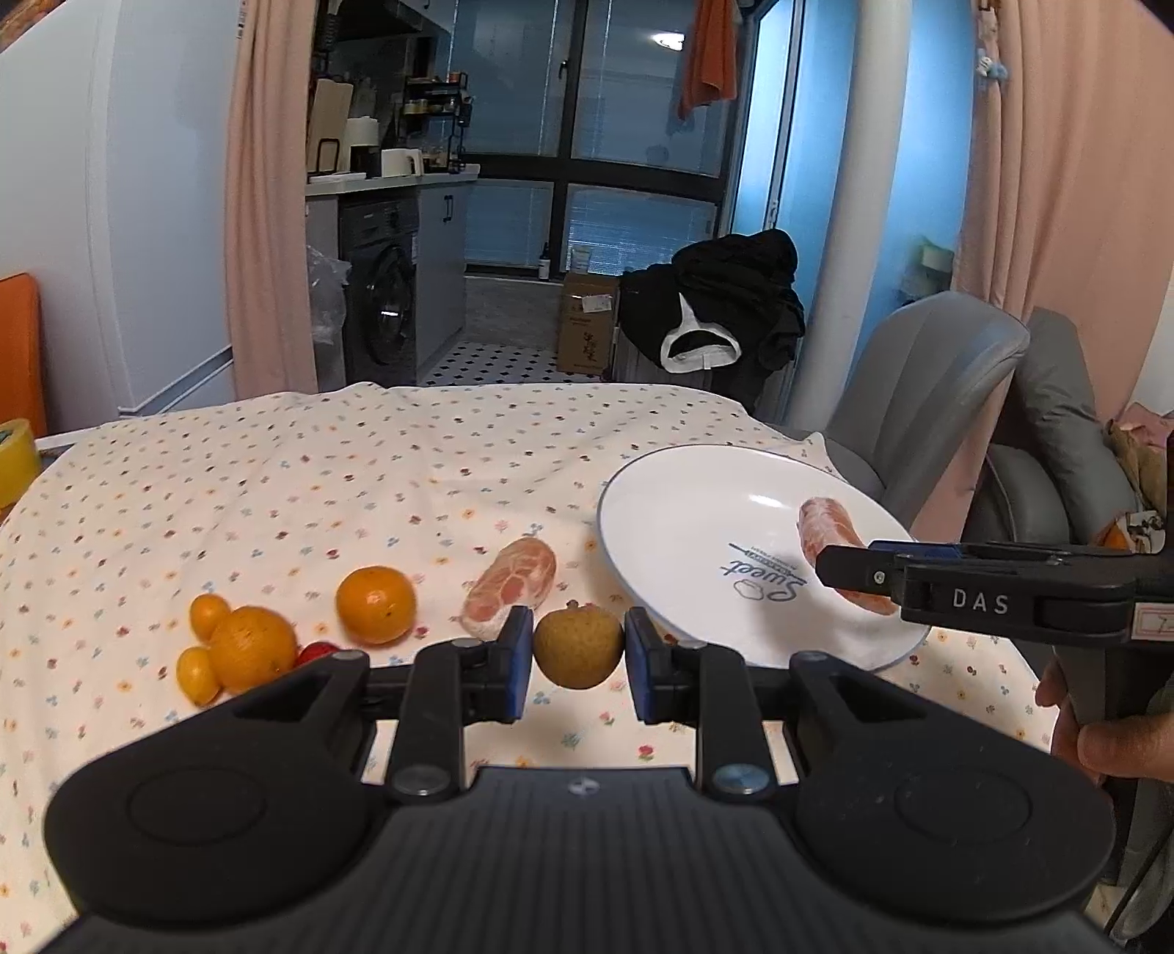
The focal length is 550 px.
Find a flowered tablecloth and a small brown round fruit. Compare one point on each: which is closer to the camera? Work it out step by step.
Flowered tablecloth: pixel (294, 476), depth ≈ 35.9 cm
Small brown round fruit: pixel (578, 645), depth ≈ 13.9 cm
Depths: 13.9 < 35.9
Answer: small brown round fruit
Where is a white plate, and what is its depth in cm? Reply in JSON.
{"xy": [703, 506], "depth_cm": 36.0}
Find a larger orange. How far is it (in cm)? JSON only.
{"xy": [251, 648], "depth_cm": 19.8}
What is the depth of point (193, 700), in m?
0.192
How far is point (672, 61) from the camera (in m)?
2.044
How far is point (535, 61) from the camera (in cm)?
211.3
